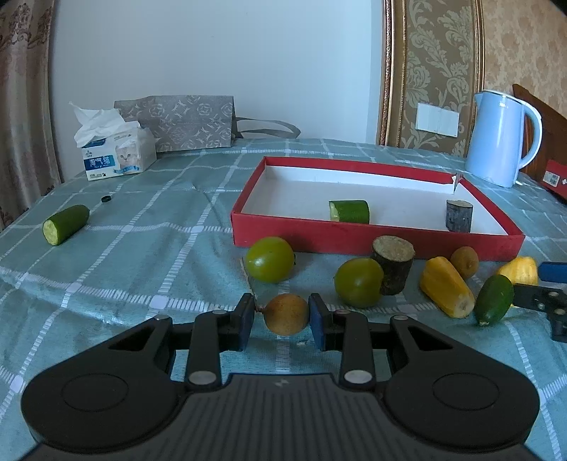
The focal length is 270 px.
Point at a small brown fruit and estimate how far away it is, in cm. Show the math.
Location: (286, 314)
Endpoints: (265, 325), (307, 304)
Apparent span = √((307 - 265)² + (325 - 304)²) = 47 px
Actual span ≈ 2.5 cm
Distance from the camera = focal length × actual span / apparent span = 270 × 2.5 / 47 = 14.4 cm
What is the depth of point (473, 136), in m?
0.513
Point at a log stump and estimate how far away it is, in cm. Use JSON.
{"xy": [392, 264], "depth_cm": 17.4}
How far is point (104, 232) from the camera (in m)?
0.257
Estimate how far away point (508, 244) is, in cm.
20.5
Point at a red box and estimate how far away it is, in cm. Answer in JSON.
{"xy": [354, 238], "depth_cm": 21.9}
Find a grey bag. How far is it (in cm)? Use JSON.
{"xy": [181, 121], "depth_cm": 51.3}
